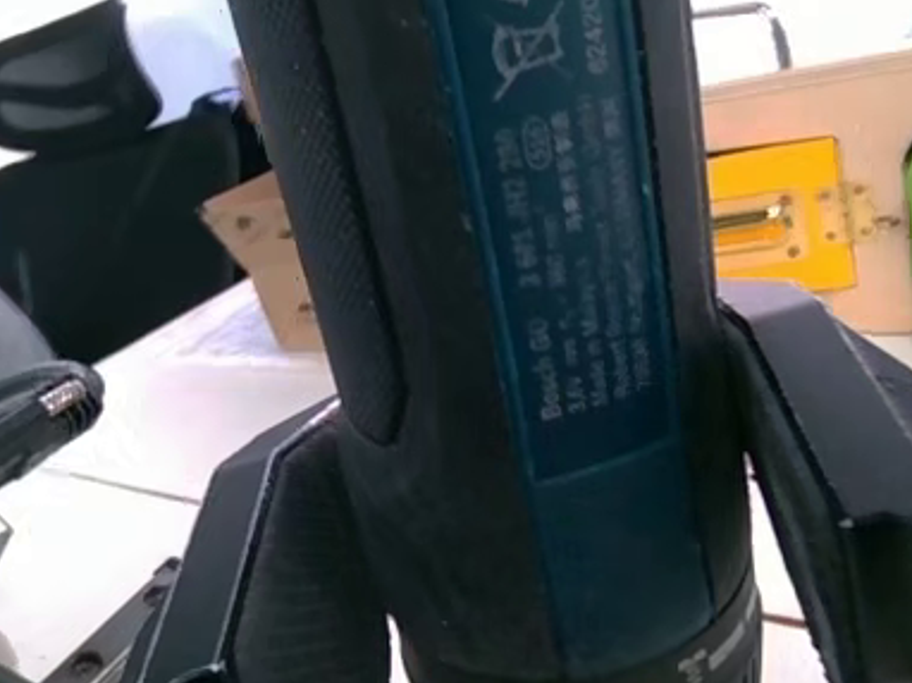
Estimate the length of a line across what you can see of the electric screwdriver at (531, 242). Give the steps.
True size ≈ 3.1 cm
Edges: (309, 280), (704, 213)
Size in the image = √((704 − 309)² + (280 − 213)²) = 401 px
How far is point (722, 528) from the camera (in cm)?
8.3
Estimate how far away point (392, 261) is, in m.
0.067
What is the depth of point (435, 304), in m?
0.067
